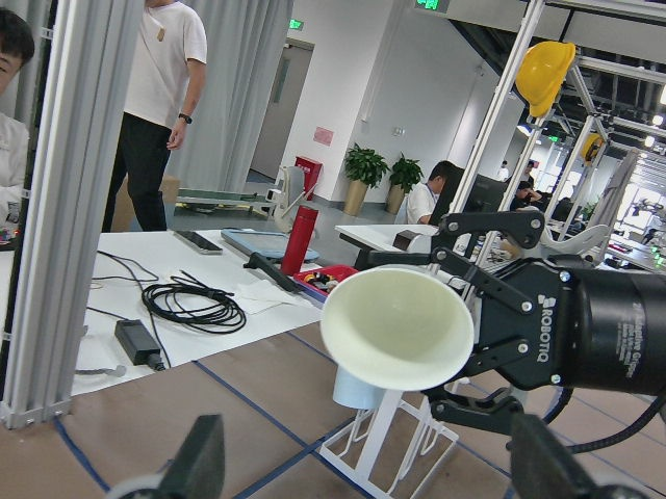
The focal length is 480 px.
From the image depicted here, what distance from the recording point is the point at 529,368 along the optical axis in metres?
0.309

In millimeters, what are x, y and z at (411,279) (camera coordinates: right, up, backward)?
(45, -16, -284)

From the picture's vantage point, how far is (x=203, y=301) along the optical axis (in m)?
1.129

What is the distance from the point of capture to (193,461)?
0.117 metres

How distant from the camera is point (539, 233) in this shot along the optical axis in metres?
0.322

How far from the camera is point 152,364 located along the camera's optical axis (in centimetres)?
83.4

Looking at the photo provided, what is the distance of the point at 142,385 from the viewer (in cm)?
67.1

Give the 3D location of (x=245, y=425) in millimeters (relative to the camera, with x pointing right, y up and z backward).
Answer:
(-124, -239, -663)

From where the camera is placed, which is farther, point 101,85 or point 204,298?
point 204,298

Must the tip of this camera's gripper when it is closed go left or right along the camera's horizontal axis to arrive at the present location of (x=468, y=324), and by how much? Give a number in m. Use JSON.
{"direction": "right", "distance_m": 0.059}

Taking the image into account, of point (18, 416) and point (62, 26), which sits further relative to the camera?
point (18, 416)

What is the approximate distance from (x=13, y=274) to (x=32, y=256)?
0.049 metres

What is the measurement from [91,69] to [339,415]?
0.580 metres

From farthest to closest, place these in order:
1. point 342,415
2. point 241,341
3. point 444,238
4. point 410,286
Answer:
1. point 241,341
2. point 342,415
3. point 444,238
4. point 410,286

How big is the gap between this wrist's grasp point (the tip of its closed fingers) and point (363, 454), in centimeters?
50.2

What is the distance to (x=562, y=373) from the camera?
0.305 metres

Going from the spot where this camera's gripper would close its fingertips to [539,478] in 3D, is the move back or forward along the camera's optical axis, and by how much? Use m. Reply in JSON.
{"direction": "back", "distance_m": 0.035}

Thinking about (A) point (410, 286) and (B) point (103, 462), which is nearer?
(A) point (410, 286)

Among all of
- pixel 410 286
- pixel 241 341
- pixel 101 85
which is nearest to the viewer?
pixel 410 286

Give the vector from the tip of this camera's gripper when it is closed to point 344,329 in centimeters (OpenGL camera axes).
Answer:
(-0.7, 1.1, -13.1)

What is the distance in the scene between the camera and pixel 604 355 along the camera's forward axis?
0.289 m

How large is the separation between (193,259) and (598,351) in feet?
4.008

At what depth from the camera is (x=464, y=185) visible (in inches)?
56.49

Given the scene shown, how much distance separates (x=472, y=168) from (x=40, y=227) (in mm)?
1206

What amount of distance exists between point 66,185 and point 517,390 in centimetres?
42.9

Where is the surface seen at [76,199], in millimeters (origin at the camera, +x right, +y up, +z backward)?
(-253, 51, -470)

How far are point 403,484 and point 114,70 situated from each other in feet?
1.990
